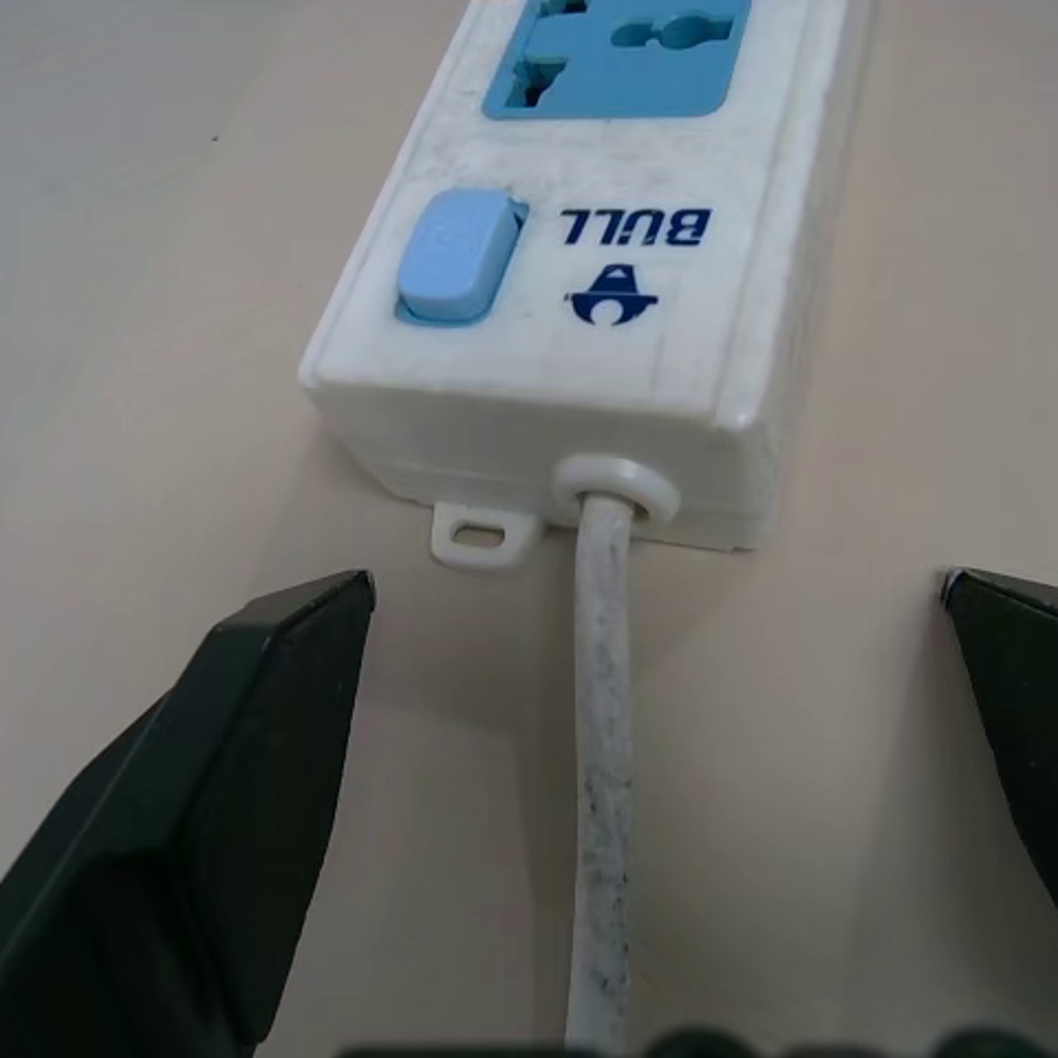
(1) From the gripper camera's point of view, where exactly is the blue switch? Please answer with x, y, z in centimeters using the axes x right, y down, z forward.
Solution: (-1.2, -3.3, 9.6)
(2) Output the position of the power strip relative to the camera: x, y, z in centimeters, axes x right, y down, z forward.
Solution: (-0.1, -2.3, 9.2)
